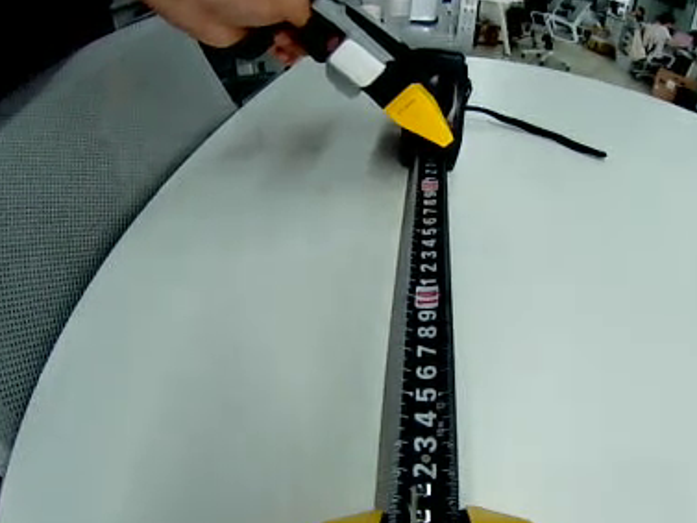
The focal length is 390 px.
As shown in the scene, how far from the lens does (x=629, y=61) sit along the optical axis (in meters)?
3.609

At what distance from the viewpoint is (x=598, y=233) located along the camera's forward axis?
0.224 m

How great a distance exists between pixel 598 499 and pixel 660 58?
5.446 meters

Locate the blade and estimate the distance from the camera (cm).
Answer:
(427, 353), 15.2 cm

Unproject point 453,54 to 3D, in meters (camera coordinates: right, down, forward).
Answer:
(0.068, -0.156, 0.254)

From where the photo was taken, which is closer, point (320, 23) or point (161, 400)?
point (161, 400)

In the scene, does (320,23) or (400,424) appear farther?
(320,23)

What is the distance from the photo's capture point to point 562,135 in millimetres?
340

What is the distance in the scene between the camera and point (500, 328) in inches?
6.92

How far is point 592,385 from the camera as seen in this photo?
0.479 feet

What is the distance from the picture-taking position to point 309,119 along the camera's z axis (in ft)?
1.258

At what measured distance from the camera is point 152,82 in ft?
1.103

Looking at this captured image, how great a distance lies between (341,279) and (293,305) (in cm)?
2.9

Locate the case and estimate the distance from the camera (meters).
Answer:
[433, 72], 0.251 meters

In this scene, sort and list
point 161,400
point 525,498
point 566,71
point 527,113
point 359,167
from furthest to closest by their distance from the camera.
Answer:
1. point 566,71
2. point 527,113
3. point 359,167
4. point 161,400
5. point 525,498

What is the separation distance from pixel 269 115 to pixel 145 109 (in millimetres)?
137

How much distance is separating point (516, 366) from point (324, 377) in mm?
86

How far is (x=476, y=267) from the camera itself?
20.7 centimetres

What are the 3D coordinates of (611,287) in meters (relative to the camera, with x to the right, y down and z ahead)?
(0.149, 0.011, 0.188)
